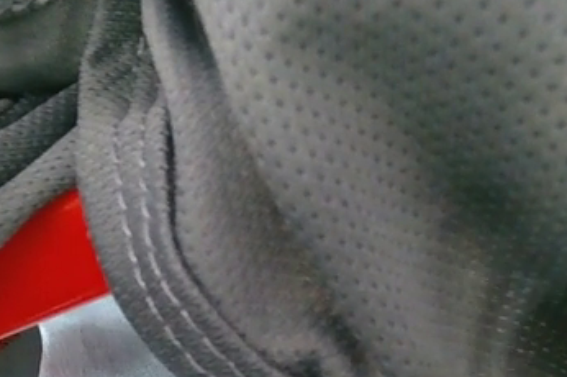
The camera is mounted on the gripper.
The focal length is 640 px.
gripper lateral delta to the cloth at <374, 117> = right by 1.8 centimeters
viewer distance to the cloth at <374, 117> = 5.1 centimeters
